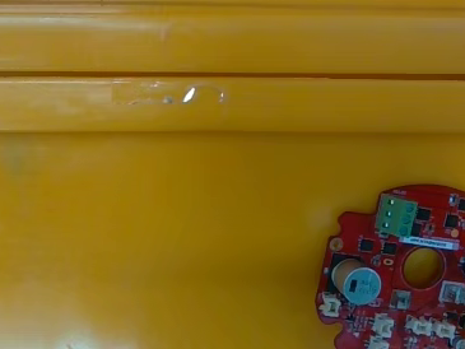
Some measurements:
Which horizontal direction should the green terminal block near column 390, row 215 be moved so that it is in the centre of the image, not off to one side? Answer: Left.
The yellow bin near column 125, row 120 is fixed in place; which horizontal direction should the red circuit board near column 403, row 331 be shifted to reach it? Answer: Left.
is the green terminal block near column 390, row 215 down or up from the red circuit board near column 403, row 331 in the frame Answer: Up.
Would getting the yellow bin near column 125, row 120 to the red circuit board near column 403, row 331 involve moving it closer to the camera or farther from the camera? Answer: Farther.
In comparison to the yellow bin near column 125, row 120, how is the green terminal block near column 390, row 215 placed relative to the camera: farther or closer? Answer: Farther.
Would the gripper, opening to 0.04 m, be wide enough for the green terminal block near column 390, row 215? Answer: Yes.
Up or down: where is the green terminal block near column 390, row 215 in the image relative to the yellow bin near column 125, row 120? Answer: Down.
